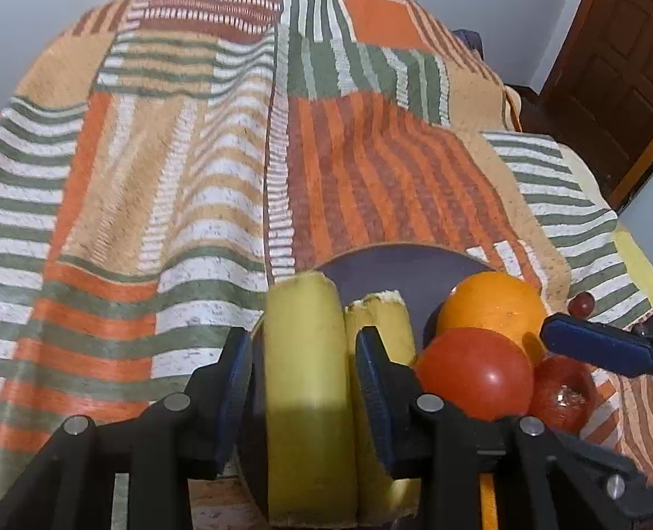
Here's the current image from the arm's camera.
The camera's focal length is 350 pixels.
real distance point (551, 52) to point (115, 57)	229.9 centimeters
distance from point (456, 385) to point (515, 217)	20.1 centimeters
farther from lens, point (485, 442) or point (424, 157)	point (424, 157)
